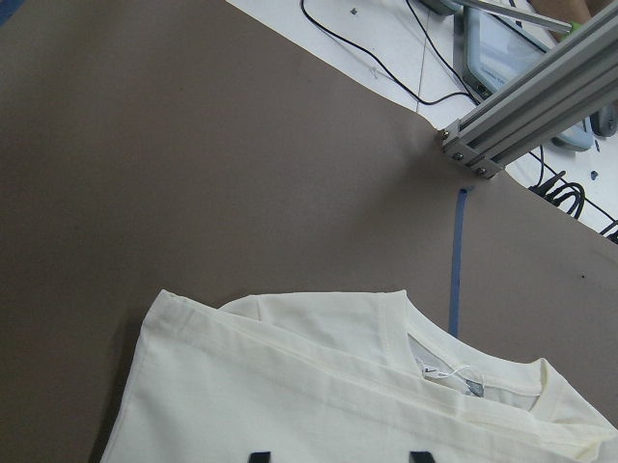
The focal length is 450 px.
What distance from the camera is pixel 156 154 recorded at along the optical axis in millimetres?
308

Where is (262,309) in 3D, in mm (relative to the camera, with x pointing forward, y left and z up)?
(300, 32, -50)

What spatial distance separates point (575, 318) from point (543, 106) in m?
0.227

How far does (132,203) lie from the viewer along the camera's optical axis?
28.7 centimetres

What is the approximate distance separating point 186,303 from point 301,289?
84 millimetres

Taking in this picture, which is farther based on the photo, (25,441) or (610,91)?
(610,91)

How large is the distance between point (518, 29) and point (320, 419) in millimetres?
862

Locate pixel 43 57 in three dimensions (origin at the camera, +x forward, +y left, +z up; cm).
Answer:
(29.5, 17.5, 11.7)

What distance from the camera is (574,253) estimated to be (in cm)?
51.2

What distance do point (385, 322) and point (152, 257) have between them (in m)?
0.178

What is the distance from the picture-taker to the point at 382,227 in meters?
0.384

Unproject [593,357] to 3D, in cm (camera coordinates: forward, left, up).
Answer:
(45.7, -29.0, -12.6)

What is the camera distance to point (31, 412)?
0.721ft

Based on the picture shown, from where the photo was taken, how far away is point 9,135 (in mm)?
266

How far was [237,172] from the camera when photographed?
1.096 feet

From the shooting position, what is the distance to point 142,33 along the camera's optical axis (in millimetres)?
340

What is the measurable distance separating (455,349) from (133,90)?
1.045ft

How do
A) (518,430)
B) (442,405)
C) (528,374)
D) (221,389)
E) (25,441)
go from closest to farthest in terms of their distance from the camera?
(25,441) < (221,389) < (442,405) < (518,430) < (528,374)

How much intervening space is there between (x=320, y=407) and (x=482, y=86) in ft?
2.118

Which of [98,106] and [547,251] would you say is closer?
[98,106]

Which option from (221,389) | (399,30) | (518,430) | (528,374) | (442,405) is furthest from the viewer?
(399,30)

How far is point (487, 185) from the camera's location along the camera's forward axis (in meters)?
0.478
